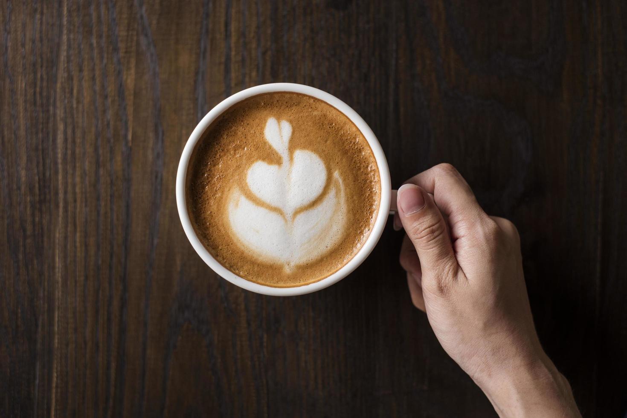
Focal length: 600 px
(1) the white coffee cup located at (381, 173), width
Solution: Something like 11.0 cm.
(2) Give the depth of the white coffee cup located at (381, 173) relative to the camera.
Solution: Depth: 31.2 cm.
